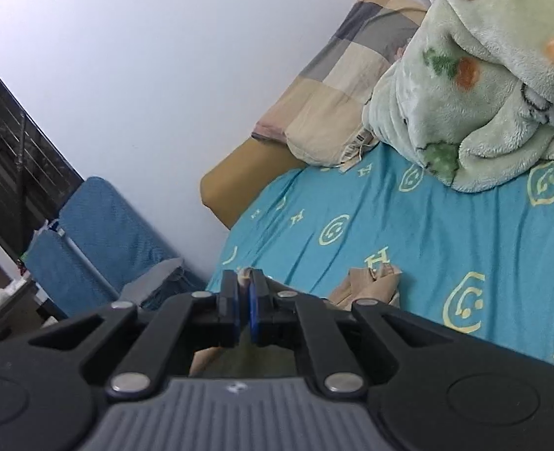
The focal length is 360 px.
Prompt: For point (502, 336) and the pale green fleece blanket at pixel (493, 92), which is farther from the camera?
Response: The pale green fleece blanket at pixel (493, 92)

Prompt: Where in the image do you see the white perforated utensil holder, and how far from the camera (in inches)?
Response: I can't tell, because I don't see any white perforated utensil holder.

